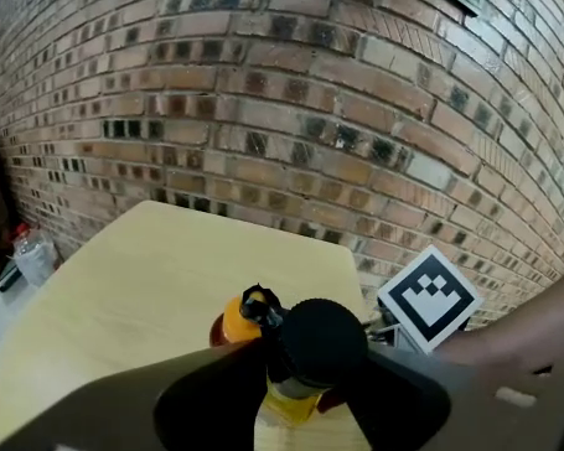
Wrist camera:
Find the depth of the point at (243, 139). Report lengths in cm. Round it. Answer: 40 cm
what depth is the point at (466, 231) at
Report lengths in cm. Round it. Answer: 40 cm
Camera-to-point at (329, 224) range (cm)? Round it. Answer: 47 cm
